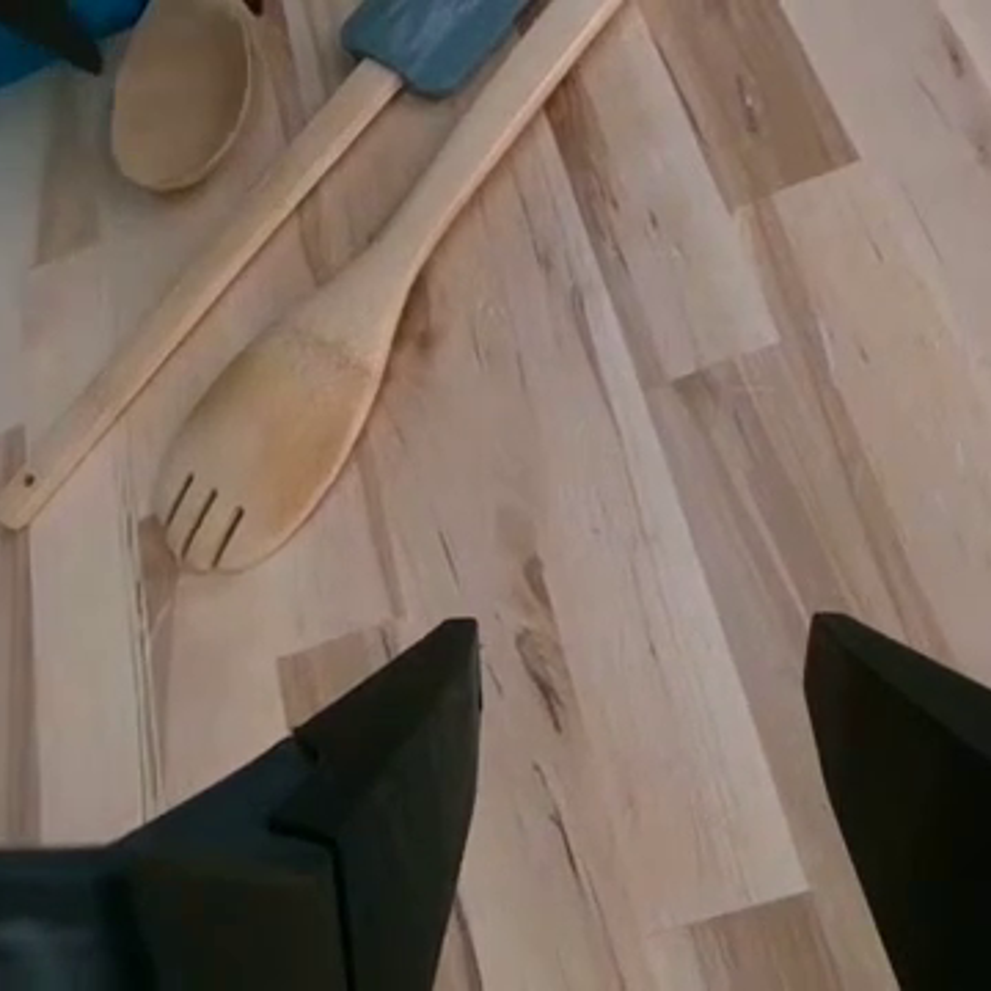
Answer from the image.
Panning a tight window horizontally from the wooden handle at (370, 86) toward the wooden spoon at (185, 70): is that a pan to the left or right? left
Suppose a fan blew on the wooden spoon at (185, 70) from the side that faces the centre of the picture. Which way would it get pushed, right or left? left
